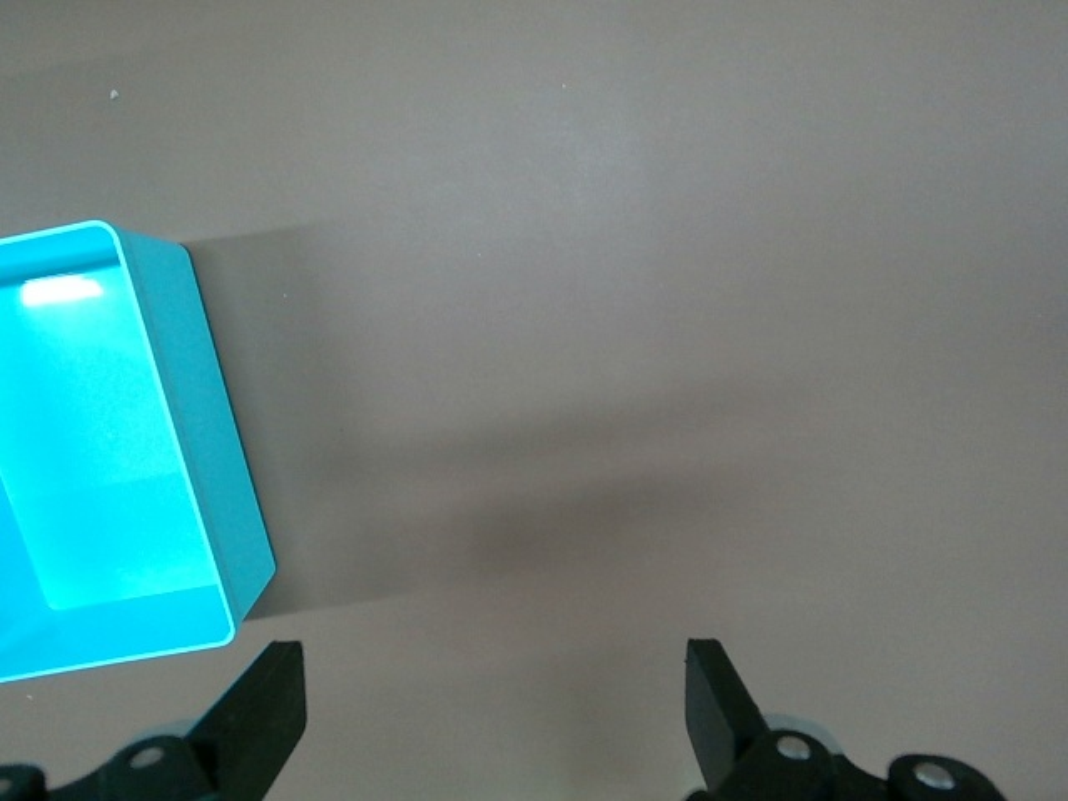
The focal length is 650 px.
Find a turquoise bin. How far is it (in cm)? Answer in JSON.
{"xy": [192, 384], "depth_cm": 49.6}
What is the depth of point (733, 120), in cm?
50.3
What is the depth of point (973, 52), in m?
0.490
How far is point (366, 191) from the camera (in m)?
0.519
